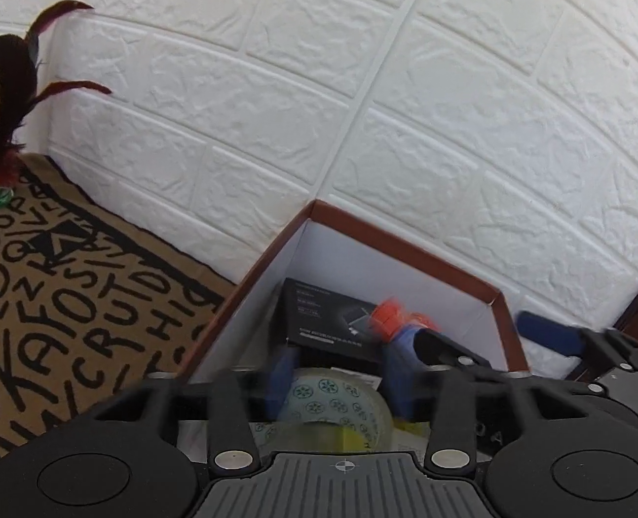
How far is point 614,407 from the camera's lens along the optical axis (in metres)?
0.109

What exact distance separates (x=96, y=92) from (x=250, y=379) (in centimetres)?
34.1

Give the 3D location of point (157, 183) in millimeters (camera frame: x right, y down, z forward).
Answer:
(-155, -72, 324)

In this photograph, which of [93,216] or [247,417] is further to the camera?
[93,216]

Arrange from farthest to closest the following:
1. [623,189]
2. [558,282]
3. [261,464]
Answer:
[558,282], [623,189], [261,464]

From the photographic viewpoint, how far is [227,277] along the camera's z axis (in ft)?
1.157

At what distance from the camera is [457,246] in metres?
0.291

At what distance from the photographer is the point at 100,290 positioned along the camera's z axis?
26.1 cm

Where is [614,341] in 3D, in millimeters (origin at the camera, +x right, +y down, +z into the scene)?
(179, 50, 167)

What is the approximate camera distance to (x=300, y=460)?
0.061 meters

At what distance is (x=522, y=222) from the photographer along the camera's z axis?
0.878ft

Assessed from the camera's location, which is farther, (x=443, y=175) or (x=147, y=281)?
(x=147, y=281)

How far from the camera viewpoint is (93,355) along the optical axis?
0.216m

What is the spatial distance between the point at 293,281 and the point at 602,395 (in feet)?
0.783

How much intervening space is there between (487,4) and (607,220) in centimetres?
20.3

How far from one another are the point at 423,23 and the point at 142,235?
12.25 inches

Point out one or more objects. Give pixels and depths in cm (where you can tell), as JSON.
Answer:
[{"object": "black carton", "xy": [327, 320], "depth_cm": 26.0}, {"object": "feather shuttlecock", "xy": [2, 137]}, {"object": "brown lettered cloth", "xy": [31, 305], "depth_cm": 21.6}]

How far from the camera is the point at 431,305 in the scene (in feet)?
1.034
